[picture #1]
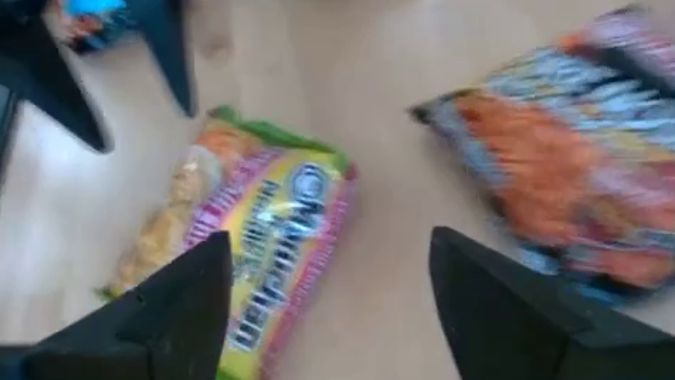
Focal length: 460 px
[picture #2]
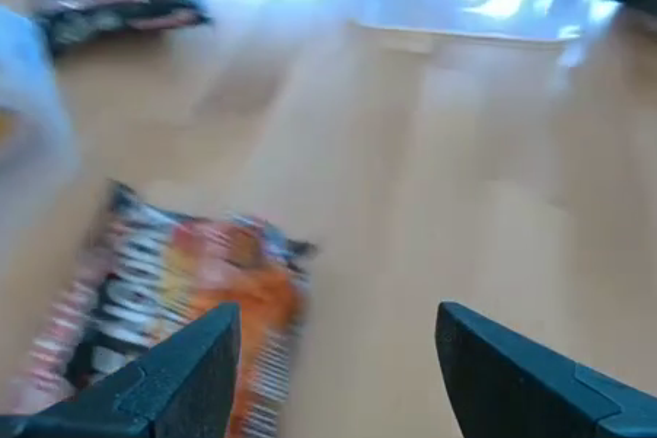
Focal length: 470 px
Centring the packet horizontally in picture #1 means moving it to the left.
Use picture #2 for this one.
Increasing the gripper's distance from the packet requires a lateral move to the right.
